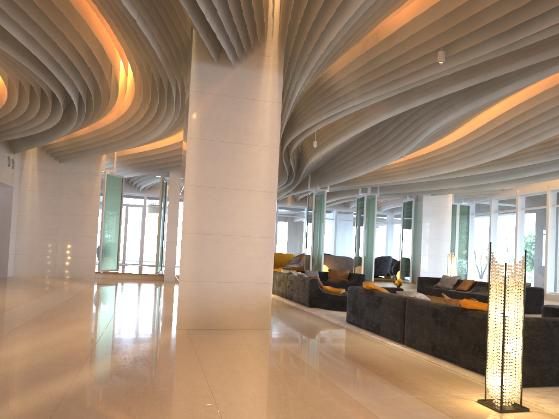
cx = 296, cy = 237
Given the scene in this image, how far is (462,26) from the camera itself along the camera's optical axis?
5.64 m

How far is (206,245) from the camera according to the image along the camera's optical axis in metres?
6.39

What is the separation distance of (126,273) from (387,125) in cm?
954

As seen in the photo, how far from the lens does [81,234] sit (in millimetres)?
15069

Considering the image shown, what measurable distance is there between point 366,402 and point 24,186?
1444 cm

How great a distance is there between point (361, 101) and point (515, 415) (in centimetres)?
552

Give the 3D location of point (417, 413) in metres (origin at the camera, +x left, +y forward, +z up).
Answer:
(-0.82, 3.27, -1.19)

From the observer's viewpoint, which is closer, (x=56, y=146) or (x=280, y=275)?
(x=280, y=275)

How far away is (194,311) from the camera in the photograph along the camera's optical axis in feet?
20.7

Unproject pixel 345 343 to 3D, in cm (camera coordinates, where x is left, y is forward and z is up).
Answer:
(-59, 582, -127)

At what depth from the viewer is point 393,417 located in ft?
10.4

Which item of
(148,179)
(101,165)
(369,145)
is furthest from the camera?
(148,179)

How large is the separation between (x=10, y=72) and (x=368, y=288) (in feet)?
23.2

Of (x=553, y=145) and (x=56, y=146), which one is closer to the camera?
(x=553, y=145)

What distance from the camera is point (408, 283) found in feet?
59.8

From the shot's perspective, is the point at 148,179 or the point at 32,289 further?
the point at 148,179

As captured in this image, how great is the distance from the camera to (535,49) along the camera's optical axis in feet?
19.2

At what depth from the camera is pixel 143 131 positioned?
11.0 metres

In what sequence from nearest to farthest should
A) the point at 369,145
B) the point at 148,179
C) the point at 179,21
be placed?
the point at 179,21, the point at 369,145, the point at 148,179

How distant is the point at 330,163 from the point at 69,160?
7.89 meters

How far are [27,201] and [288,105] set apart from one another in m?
10.1

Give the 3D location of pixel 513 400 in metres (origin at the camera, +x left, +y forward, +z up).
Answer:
(-1.67, 3.72, -1.25)

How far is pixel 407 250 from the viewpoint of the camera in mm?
18678
